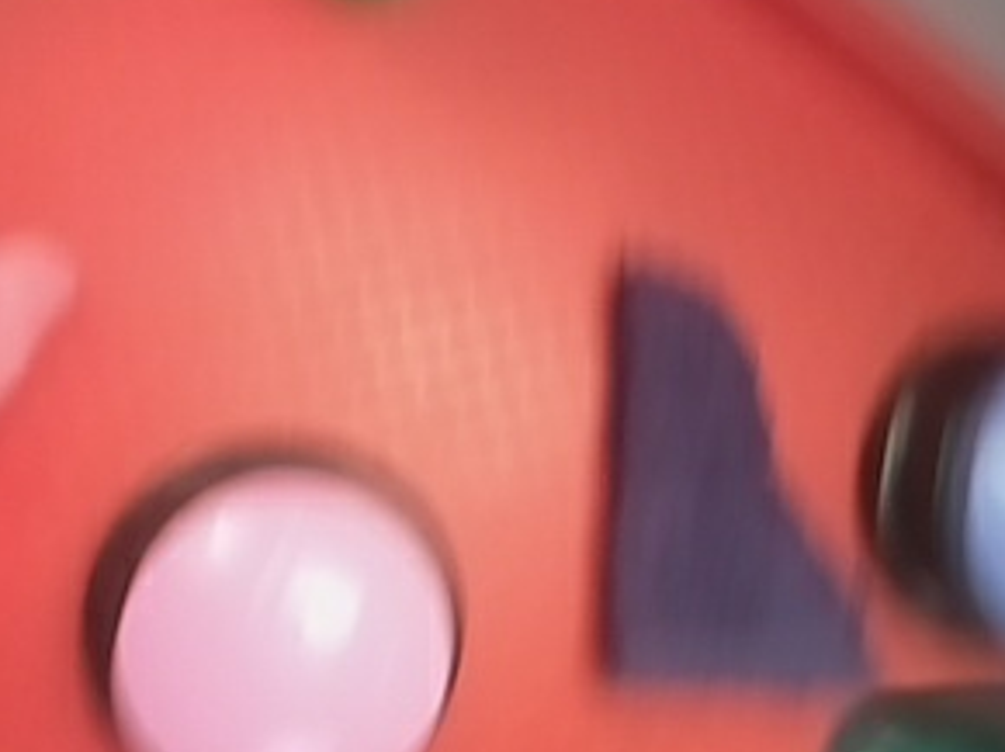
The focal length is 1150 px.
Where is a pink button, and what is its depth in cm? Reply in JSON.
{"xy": [285, 653], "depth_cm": 23.8}
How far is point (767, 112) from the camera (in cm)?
28.1
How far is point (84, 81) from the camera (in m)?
0.25
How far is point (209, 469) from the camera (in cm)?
24.9
